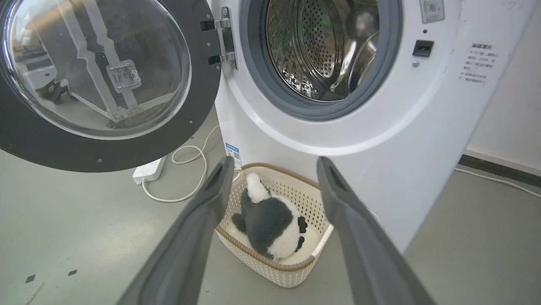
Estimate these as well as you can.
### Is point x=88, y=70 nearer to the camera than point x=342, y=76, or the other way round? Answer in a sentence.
Between point x=342, y=76 and point x=88, y=70, the lens is nearest to point x=88, y=70.

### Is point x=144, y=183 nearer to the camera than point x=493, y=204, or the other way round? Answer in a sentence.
Between point x=493, y=204 and point x=144, y=183, the lens is nearest to point x=493, y=204.

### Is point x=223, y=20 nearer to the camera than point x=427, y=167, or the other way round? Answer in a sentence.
Between point x=427, y=167 and point x=223, y=20, the lens is nearest to point x=427, y=167.

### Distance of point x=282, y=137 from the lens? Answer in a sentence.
The distance between the camera and point x=282, y=137 comes out to 55.1cm.

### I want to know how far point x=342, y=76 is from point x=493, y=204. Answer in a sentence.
The 3D distance between point x=342, y=76 and point x=493, y=204 comes to 62.7cm.

